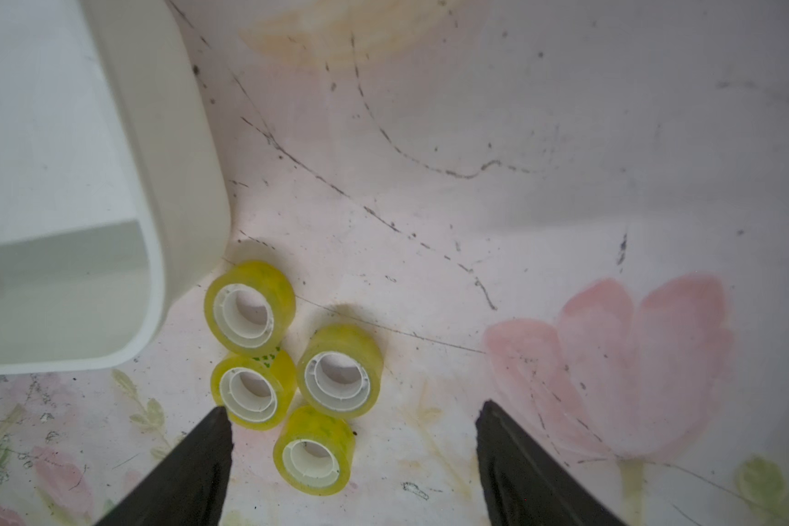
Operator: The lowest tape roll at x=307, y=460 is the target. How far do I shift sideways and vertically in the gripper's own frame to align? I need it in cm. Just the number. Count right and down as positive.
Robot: [-2.9, 11.7]
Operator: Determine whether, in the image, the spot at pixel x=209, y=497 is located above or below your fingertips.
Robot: Below
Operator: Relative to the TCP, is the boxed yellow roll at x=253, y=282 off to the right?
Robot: No
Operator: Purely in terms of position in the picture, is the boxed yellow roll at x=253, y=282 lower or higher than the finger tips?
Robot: Higher
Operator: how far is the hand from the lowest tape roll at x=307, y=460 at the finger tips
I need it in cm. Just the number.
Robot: 13.4
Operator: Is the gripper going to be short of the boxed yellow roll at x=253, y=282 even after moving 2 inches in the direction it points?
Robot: Yes
